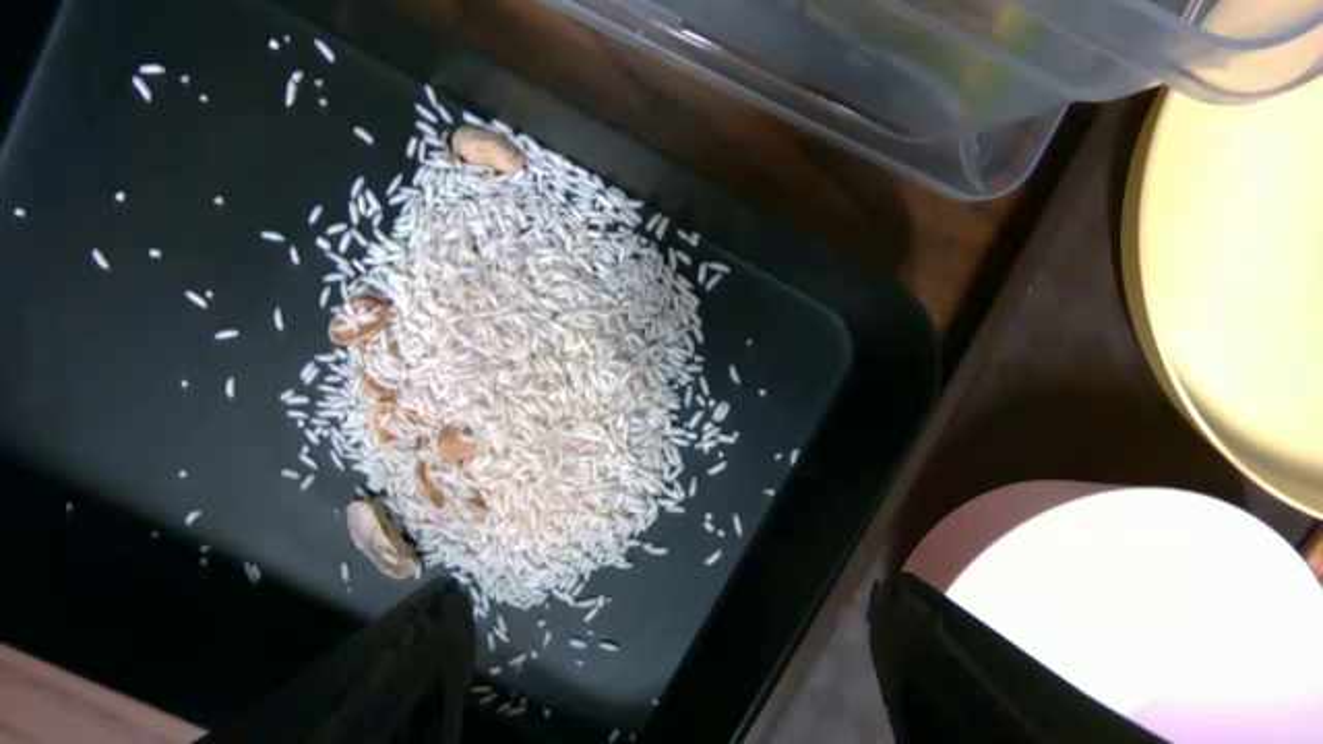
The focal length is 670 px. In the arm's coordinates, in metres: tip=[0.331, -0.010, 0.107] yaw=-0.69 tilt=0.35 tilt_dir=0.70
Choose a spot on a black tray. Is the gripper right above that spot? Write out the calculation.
Black tray: pixel (104, 424)
Spot straight below the gripper: (639, 445)
Gap right in the picture ≈ -0.162 m
Gap up in the picture ≈ 0.004 m
Picture right, in the arm's axes = (cos(yaw), sin(yaw)) = (cos(-0.69), sin(-0.69)) = (0.771, -0.637)
Picture up, in the arm's axes = (-sin(yaw), cos(yaw)) = (0.637, 0.771)
Move = gap right × picture right + gap up × picture up = -0.162 × (0.771, -0.637) + 0.004 × (0.637, 0.771) = (-0.122, 0.106) m
New position = tip + move = (0.331, -0.010) + (-0.122, 0.106) = (0.209, 0.096) m
Length of the move = √((-0.122)² + 0.106²) = 0.162 m
Lined up (within 0.02 m)? 0.162 ≥ 0.02, so no
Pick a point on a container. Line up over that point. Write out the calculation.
Container: pixel (935, 83)
Spot straight below the gripper: (639, 445)
Gap right in the picture ≈ 0.077 m
Gap up in the picture ≈ 0.103 m
Picture right, in the arm's axes = (cos(yaw), sin(yaw)) = (cos(-0.69), sin(-0.69)) = (0.771, -0.637)
Picture up, in the arm's axes = (-sin(yaw), cos(yaw)) = (0.637, 0.771)
Move = gap right × picture right + gap up × picture up = 0.077 × (0.771, -0.637) + 0.103 × (0.637, 0.771) = (0.125, 0.030) m
New position = tip + move = (0.331, -0.010) + (0.125, 0.030) = (0.456, 0.020) m
Length of the move = √(0.125² + 0.030²) = 0.129 m
Lined up to begin with (within 0.02 m)? 0.129 ≥ 0.02, so no
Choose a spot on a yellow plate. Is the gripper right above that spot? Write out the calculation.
Yellow plate: pixel (1224, 189)
Spot straight below the gripper: (639, 445)
Gap right in the picture ≈ 0.177 m
Gap up in the picture ≈ 0.080 m
Picture right, in the arm's axes = (cos(yaw), sin(yaw)) = (cos(-0.69), sin(-0.69)) = (0.771, -0.637)
Picture up, in the arm's axes = (-sin(yaw), cos(yaw)) = (0.637, 0.771)
Move = gap right × picture right + gap up × picture up = 0.177 × (0.771, -0.637) + 0.080 × (0.637, 0.771) = (0.187, -0.051) m
New position = tip + move = (0.331, -0.010) + (0.187, -0.051) = (0.518, -0.061) m
Length of the move = √(0.187² + (-0.051)²) = 0.194 m
Lined up (within 0.02 m)? 0.194 ≥ 0.02, so no
